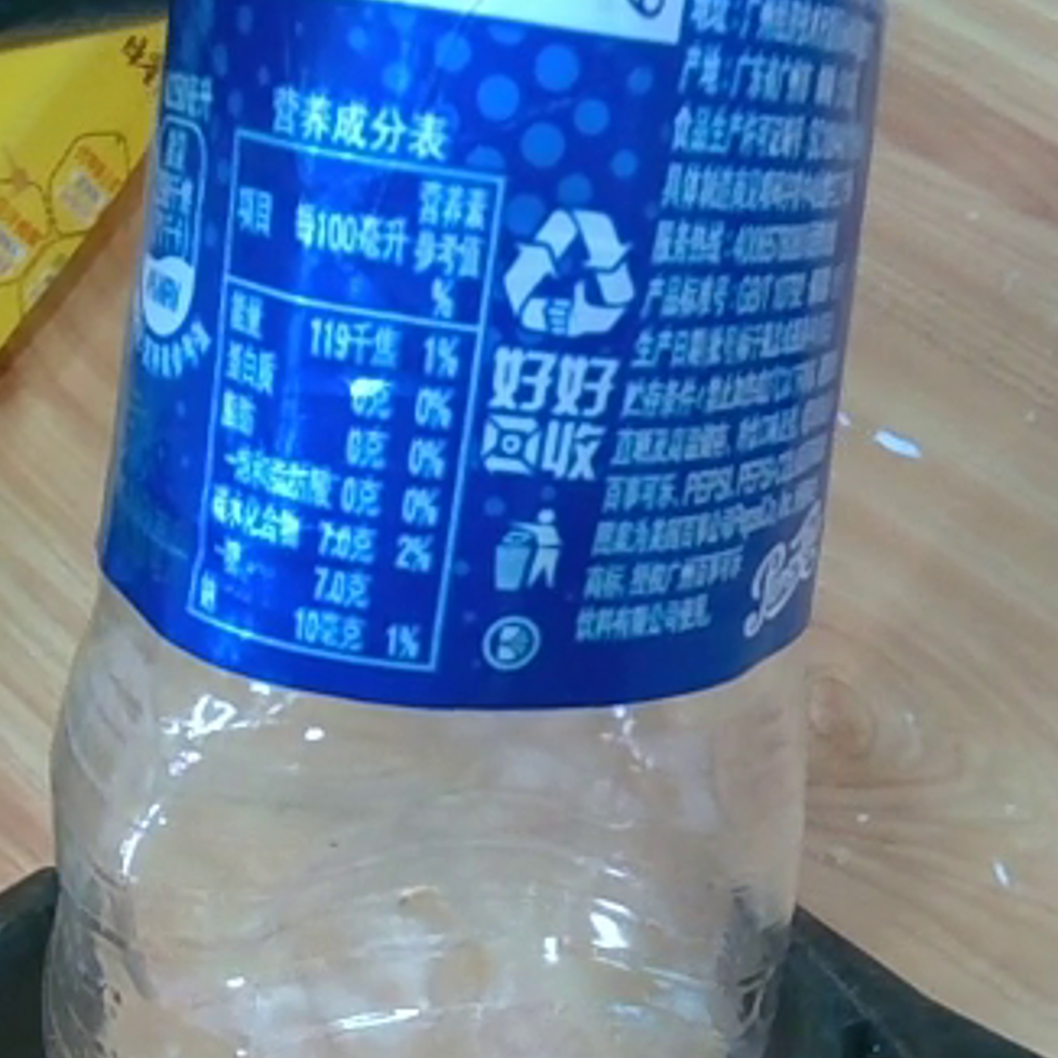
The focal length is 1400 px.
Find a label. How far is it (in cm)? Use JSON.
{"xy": [504, 232], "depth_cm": 7.7}
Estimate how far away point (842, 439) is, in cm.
25.7
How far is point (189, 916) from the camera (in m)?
0.10
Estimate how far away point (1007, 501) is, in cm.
24.6
